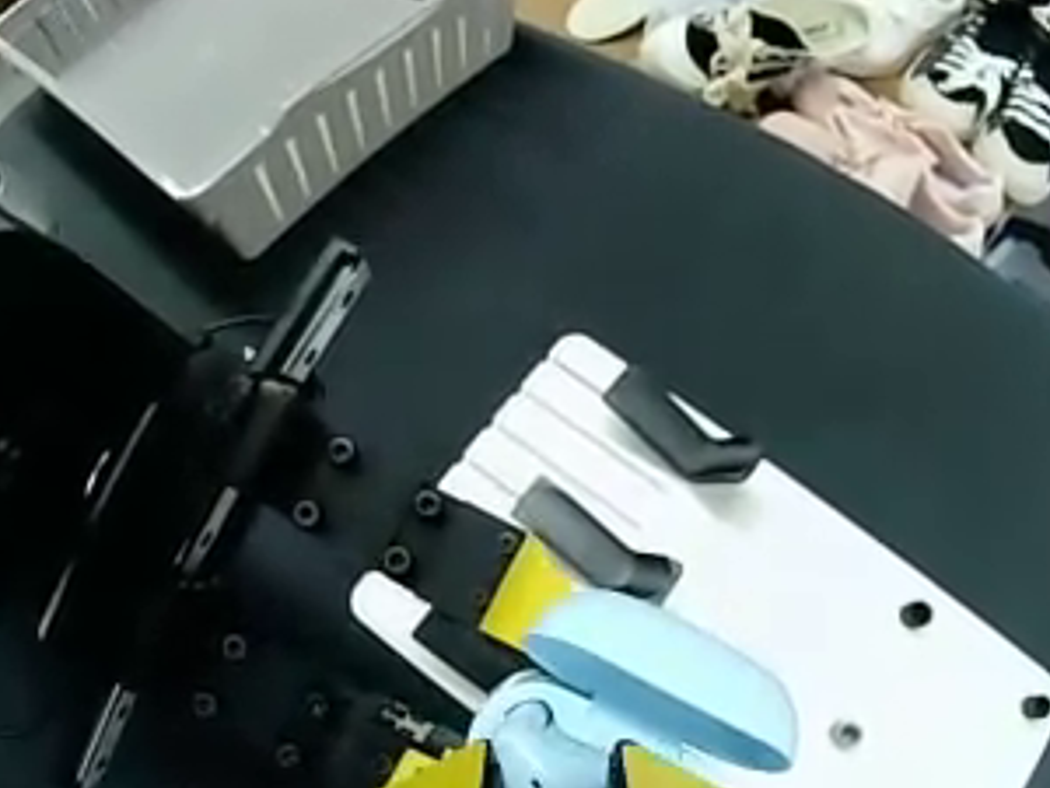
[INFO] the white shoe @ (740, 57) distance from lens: 25.3 inches
